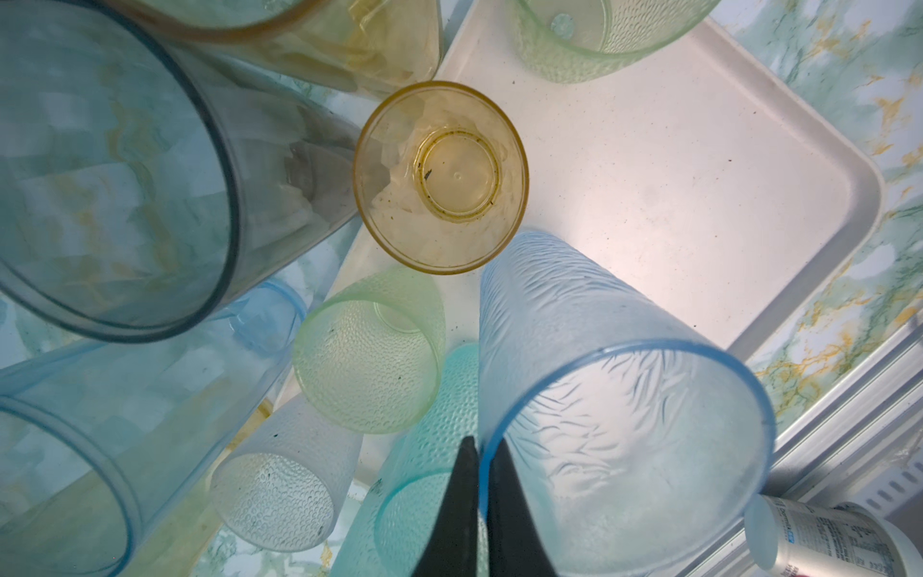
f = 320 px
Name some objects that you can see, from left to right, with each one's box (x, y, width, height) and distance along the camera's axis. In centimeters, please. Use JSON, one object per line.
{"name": "clear plastic cup", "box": [211, 395, 151, 157], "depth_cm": 18.2}
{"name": "white plastic tray", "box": [330, 0, 553, 360], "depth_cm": 20.2}

